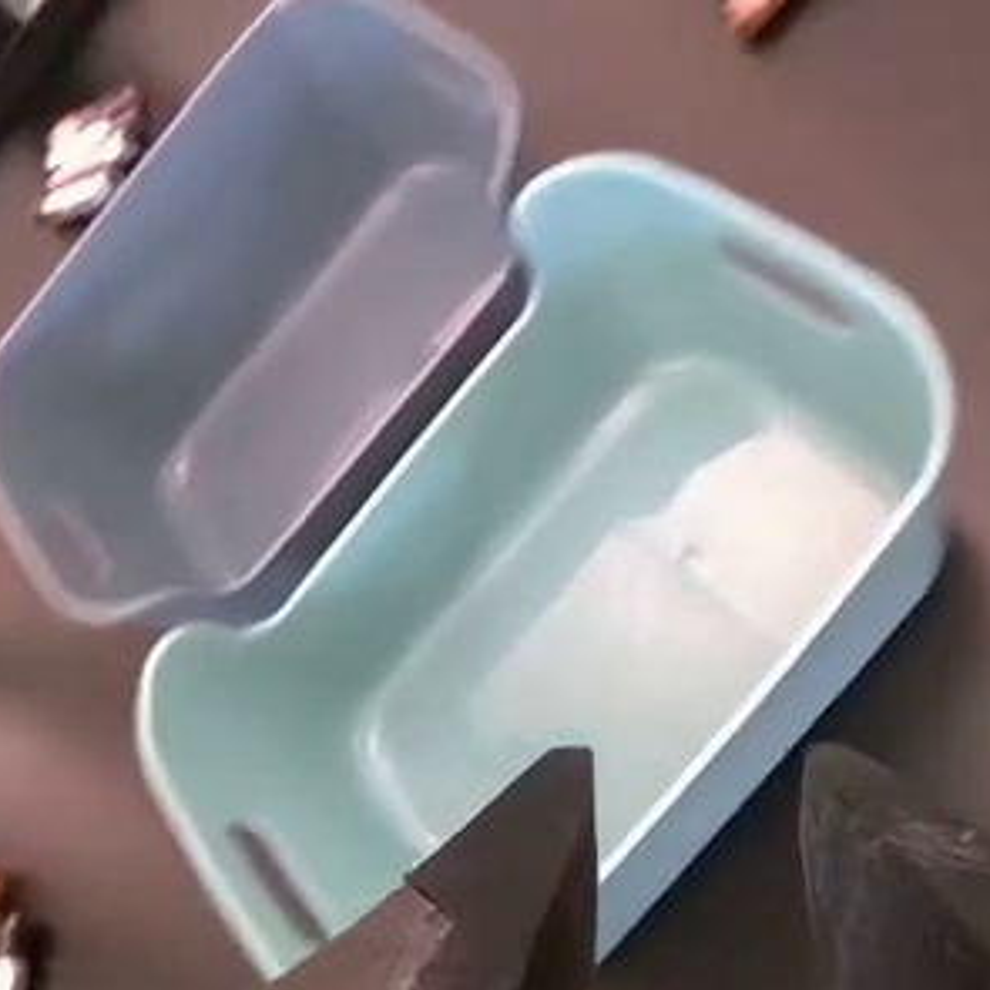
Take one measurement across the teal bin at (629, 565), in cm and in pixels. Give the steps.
True span: about 21.0 cm
Edge pixels: (259, 968), (836, 252)
Span in the image = sqrt((836 - 259)^2 + (968 - 252)^2) = 920 px
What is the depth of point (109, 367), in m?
0.403
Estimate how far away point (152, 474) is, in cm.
42.9
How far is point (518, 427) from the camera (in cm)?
33.5
